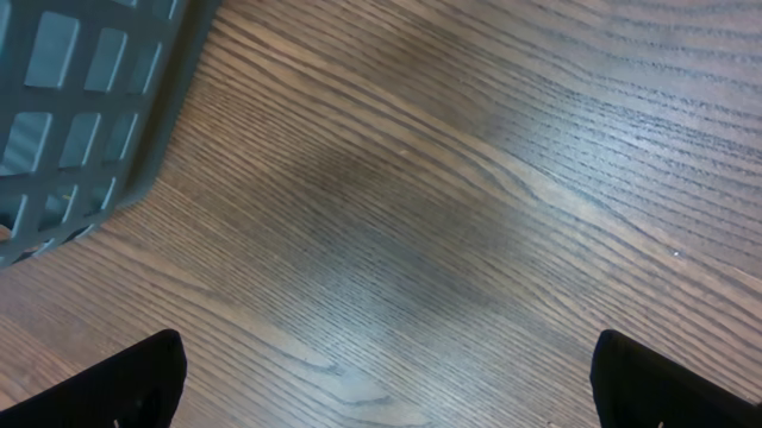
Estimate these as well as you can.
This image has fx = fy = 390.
- Given the gripper's current pointing direction, how far ahead of the fingertips is the grey basket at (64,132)? Measure in m.
- ~0.078 m
- How far sideways must you move the gripper to be aligned with the grey basket? Measure in m.
- left: 0.125 m
